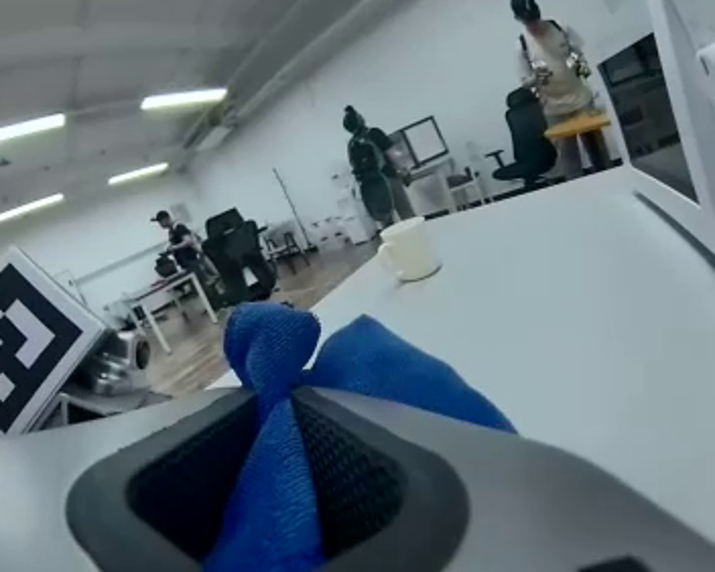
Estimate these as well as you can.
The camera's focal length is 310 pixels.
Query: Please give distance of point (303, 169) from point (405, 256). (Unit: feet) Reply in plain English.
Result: About 14.7ft apart.
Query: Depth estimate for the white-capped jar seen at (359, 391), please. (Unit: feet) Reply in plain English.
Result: No white-capped jar in view, so I can't say.
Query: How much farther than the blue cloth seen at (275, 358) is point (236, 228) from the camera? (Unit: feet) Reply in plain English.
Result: Approximately 7.2ft.
